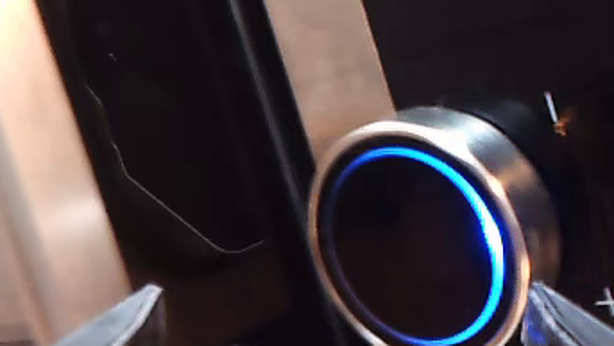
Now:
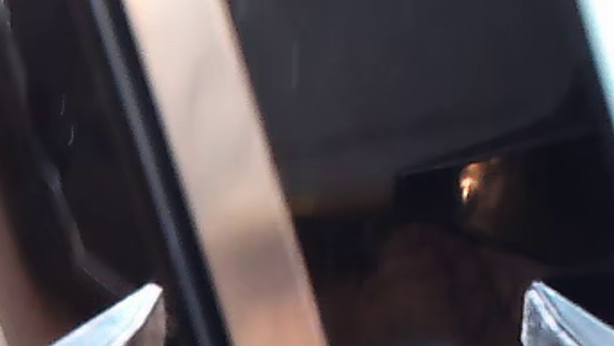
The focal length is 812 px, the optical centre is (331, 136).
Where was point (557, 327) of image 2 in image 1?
on the gripper
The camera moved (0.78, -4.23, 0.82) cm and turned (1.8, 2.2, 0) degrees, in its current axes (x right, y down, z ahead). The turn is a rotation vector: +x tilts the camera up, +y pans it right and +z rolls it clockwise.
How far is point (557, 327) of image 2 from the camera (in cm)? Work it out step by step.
In image 1: it moves with the camera, so can't triangulate
Depth by eye ≈ 11.4 cm
